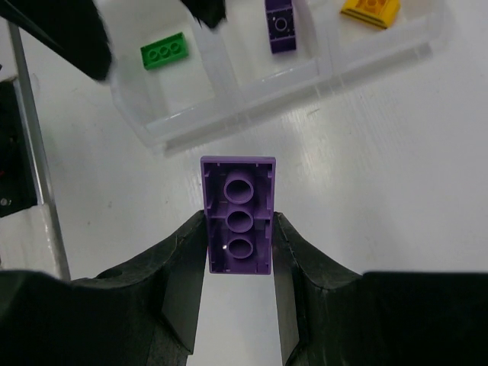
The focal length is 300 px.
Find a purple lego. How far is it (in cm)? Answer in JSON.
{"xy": [238, 183], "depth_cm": 13.6}
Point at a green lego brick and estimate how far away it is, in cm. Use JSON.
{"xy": [168, 49], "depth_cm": 40.2}
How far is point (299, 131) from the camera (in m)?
0.37
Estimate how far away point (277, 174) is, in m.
0.37
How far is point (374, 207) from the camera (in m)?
0.34
